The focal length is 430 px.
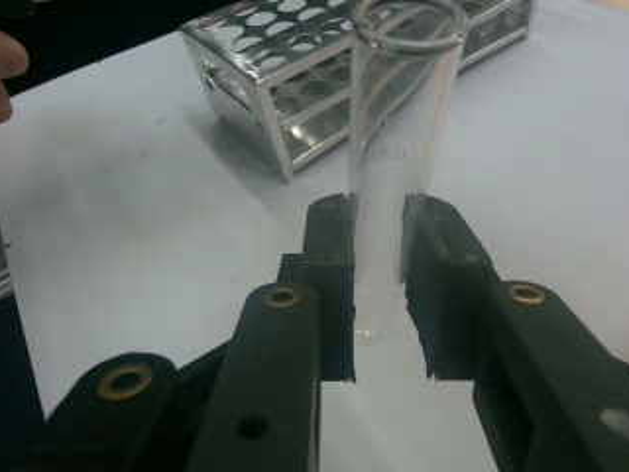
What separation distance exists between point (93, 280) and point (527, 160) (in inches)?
10.51

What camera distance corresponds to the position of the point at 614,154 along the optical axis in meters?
0.24

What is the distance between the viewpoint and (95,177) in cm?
31.7

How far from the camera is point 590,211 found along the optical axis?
0.22 metres

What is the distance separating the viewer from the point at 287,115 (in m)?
0.25

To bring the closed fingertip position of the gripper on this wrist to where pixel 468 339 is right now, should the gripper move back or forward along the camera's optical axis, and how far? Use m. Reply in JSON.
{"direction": "back", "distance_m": 0.033}

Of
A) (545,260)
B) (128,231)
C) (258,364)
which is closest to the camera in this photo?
(258,364)

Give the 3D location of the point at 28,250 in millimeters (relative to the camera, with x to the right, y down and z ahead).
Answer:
(-178, 9, 280)

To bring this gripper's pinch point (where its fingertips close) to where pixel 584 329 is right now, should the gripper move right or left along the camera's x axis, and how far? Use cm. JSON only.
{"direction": "right", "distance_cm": 2.3}

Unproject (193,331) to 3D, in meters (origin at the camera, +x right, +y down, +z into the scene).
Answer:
(-0.060, 0.048, 0.219)

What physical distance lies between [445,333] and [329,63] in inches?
8.96

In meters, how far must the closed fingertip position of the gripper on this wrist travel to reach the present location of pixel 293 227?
0.14

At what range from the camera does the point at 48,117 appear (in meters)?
0.38

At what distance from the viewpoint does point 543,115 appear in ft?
0.90

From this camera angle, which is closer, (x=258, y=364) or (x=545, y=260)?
(x=258, y=364)

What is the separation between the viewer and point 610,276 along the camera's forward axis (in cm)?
19.4

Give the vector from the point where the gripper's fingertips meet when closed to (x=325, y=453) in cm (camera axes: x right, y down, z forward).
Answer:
(-1.3, 8.0, 5.9)

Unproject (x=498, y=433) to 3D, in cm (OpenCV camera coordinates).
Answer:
(3.0, 3.3, 6.8)

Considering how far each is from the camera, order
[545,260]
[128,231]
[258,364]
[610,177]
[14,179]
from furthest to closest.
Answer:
[14,179]
[128,231]
[610,177]
[545,260]
[258,364]

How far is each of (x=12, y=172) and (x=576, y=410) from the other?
1.299 ft

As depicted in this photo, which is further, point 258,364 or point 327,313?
point 327,313

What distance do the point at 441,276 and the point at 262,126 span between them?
0.20 metres

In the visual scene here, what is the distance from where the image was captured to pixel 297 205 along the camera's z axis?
0.864ft

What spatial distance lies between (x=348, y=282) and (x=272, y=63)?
0.616 ft

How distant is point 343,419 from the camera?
0.583 feet

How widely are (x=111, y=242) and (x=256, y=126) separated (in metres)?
0.11
